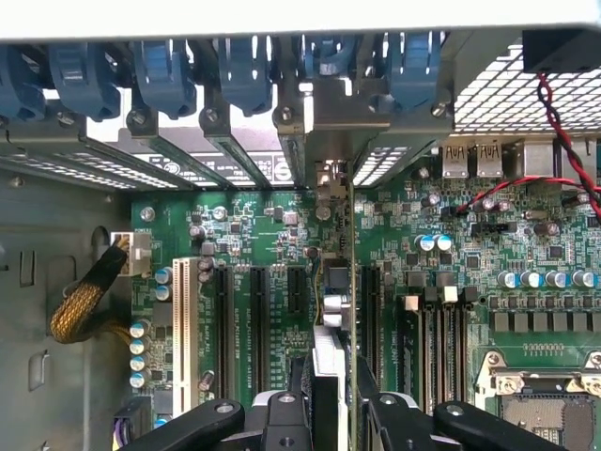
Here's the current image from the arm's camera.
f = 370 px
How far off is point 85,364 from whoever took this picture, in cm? 18.1
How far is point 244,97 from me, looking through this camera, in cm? 9.0
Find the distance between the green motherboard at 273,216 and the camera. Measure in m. 0.210
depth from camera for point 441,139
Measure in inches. 4.3
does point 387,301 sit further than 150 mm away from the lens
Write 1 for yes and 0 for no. 1
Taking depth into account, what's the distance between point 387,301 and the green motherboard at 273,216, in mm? 80
